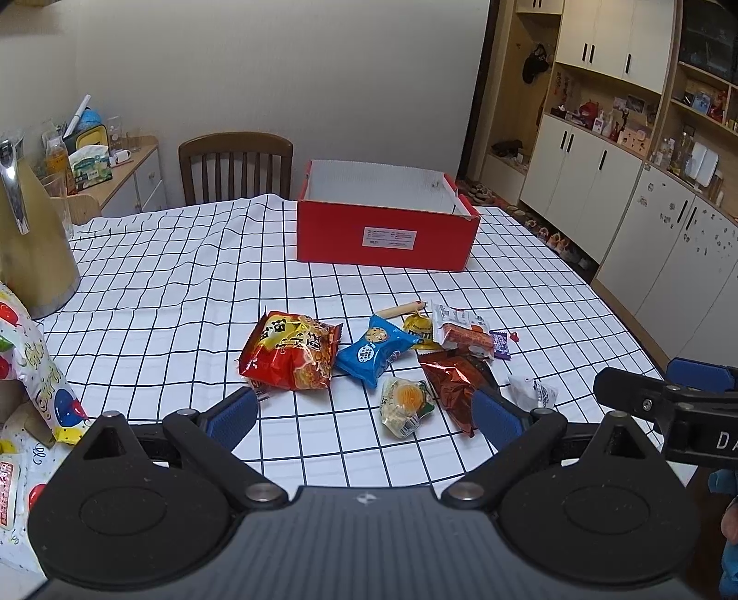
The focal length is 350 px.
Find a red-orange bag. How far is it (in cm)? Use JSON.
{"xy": [290, 357], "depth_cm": 34.8}
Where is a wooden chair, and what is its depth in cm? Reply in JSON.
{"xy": [236, 143], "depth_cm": 111.2}
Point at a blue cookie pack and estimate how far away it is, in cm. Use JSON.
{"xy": [375, 350], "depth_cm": 38.1}
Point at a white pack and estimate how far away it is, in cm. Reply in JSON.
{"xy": [532, 392], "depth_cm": 33.8}
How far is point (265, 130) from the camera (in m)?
1.160
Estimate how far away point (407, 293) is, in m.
0.518
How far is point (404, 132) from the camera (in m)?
1.315
